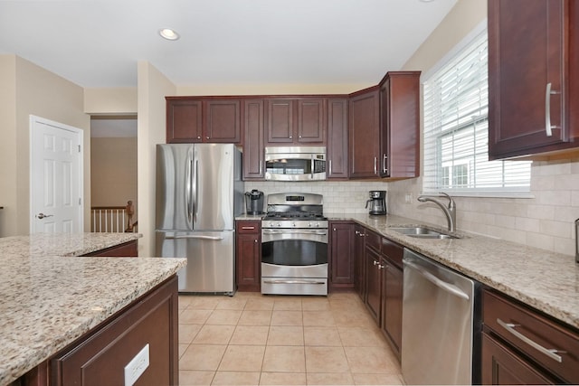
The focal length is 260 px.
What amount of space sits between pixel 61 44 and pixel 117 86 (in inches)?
41.6

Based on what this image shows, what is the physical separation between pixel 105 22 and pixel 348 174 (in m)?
2.89

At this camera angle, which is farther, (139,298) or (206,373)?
(206,373)

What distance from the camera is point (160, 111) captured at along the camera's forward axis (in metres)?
3.21

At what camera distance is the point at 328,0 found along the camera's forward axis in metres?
1.98

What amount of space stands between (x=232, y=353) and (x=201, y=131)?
2.57 meters

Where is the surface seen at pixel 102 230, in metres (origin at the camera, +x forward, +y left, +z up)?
(5.45, 3.96, -0.79)

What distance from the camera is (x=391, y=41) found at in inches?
99.8

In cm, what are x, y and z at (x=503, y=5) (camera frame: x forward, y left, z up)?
(120, -100, 87)

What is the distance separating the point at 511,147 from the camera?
1180 millimetres

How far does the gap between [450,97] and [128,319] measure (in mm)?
2604

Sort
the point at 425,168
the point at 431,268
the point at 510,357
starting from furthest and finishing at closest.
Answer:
the point at 425,168
the point at 431,268
the point at 510,357

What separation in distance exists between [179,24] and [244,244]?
2289 mm

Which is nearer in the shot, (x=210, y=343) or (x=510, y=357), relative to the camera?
(x=510, y=357)

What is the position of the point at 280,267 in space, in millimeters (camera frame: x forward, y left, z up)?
(2975, 110, -858)

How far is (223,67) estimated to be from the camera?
306 centimetres

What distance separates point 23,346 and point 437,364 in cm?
153

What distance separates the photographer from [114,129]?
236 inches

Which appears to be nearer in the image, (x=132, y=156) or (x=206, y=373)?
(x=206, y=373)

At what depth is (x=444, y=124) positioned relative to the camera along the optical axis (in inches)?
88.3

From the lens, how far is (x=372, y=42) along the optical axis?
8.41ft

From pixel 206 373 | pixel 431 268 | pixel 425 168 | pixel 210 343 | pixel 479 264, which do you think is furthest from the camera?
pixel 425 168

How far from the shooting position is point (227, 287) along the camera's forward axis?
2992 millimetres
